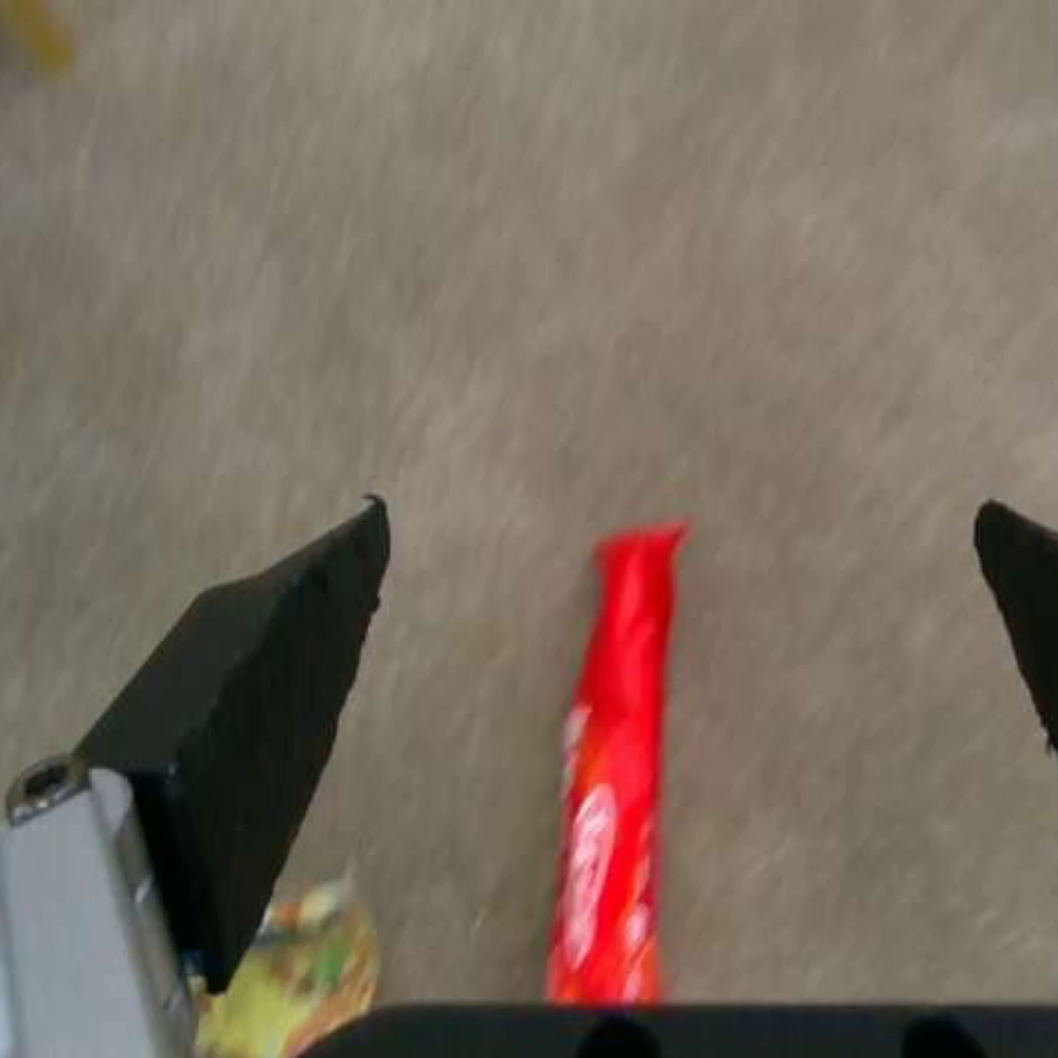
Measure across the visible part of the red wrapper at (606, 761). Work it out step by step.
True size ≈ 3.8 cm
Endpoints: (562, 759), (660, 764)
Size in pixels = √((660 - 562)² + (764 - 759)²) = 98 px
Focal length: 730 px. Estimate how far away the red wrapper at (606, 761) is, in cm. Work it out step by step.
Depth = focal length × true size / size in pixels = 730 × 3.8 / 98 = 28.3 cm
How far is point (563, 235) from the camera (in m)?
0.427
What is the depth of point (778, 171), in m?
0.438
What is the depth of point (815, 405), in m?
0.387
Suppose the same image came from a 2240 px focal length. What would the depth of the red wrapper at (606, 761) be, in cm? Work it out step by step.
Depth = focal length × true size / size in pixels = 2240 × 3.8 / 98 = 86.9 cm
